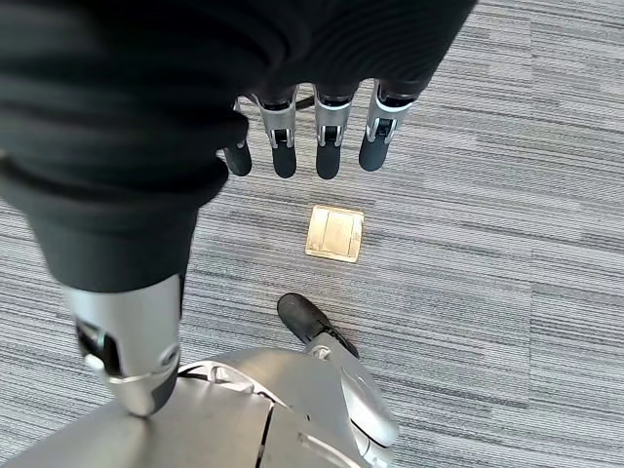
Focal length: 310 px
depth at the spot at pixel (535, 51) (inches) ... 26
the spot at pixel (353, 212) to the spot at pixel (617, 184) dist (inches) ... 20
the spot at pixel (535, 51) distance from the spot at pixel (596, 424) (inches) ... 29
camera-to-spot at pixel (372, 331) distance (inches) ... 22
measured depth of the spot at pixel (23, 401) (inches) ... 23
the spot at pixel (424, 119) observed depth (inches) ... 25
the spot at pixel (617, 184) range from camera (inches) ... 23
